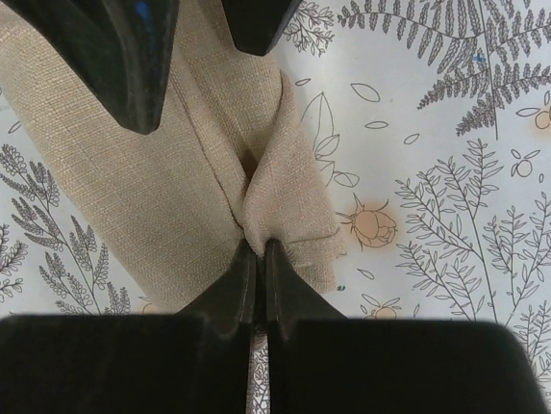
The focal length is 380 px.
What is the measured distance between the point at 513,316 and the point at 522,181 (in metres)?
0.064

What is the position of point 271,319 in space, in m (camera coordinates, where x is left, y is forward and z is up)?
(0.001, 0.078, -0.023)

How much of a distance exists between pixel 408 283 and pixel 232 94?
0.363 ft

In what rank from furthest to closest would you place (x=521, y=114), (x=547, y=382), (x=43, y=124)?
1. (x=547, y=382)
2. (x=521, y=114)
3. (x=43, y=124)

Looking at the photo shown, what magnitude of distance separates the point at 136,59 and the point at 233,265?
6.7cm

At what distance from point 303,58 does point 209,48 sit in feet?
0.115

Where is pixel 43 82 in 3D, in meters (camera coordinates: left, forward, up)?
(0.076, 0.121, 0.041)

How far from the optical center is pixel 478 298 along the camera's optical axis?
0.172 meters

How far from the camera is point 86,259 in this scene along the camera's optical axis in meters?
0.165

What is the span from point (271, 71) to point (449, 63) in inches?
2.65

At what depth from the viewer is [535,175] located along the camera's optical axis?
0.509 ft

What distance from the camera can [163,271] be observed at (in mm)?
142

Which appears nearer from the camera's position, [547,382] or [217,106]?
[217,106]

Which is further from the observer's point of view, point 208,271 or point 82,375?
point 208,271

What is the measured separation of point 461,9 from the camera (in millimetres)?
136

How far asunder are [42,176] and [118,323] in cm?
14.7

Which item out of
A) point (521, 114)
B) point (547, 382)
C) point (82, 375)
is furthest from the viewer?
point (547, 382)

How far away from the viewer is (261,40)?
0.109m

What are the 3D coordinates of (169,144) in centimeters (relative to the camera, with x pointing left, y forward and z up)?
(3.7, 13.1, 2.2)

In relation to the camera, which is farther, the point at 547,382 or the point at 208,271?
the point at 547,382

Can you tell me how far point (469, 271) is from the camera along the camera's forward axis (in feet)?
0.551

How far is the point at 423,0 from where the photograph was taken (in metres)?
0.135

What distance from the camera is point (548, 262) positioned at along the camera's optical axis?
0.548 ft
